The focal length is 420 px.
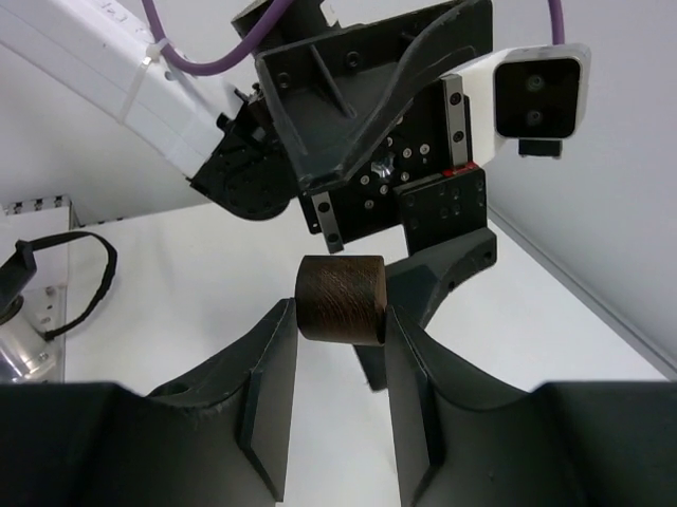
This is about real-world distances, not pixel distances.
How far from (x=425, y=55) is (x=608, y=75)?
60.2 centimetres

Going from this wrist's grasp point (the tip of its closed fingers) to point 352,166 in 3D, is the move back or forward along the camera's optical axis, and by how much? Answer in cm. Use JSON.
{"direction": "back", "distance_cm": 2.5}

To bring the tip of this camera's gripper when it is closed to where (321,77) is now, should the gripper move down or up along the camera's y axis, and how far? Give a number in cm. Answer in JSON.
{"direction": "up", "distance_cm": 9.3}

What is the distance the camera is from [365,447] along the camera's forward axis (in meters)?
0.445

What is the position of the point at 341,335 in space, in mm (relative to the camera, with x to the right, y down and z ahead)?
(-2, 27, 145)

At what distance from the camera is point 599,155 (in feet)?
2.126

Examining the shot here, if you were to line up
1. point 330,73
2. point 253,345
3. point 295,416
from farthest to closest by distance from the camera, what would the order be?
point 295,416 > point 330,73 > point 253,345

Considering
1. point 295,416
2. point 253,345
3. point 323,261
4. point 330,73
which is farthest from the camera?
point 295,416

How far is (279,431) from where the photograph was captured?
0.105 m

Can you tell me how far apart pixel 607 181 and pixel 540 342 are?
287 mm

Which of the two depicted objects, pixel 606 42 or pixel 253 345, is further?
pixel 606 42

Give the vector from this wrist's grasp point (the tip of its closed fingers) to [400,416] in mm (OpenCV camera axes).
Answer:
(16, 19, -44)

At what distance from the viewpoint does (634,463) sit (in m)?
0.030

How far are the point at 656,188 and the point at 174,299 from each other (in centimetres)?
69.9

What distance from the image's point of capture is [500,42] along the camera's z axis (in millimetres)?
769

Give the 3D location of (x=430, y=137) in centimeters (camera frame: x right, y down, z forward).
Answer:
(4.5, -6.6, 22.6)

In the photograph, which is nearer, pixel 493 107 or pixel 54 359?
pixel 493 107

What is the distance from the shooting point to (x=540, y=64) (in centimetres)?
20.5

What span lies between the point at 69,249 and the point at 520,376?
679 mm

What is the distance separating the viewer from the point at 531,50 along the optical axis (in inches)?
8.50

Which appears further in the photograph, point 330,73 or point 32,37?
point 32,37

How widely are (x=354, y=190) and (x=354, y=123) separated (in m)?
0.089

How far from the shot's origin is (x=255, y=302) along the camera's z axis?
58.5 cm

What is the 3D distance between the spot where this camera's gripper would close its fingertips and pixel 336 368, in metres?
0.385

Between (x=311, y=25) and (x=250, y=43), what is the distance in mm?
36

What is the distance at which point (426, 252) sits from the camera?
23.0cm

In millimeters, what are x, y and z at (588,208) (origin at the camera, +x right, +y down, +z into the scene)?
(403, -83, 686)
